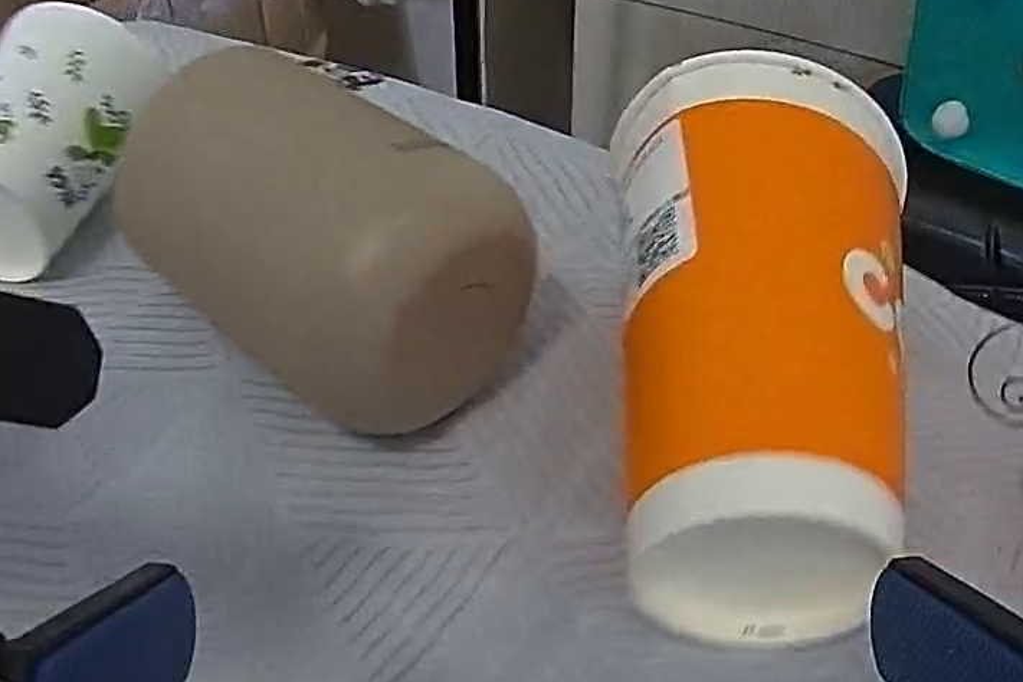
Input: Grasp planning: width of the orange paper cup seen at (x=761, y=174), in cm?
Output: 6.3 centimeters
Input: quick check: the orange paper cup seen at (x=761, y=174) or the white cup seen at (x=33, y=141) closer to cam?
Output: the orange paper cup
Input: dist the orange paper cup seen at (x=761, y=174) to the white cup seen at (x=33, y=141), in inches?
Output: 8.6 inches
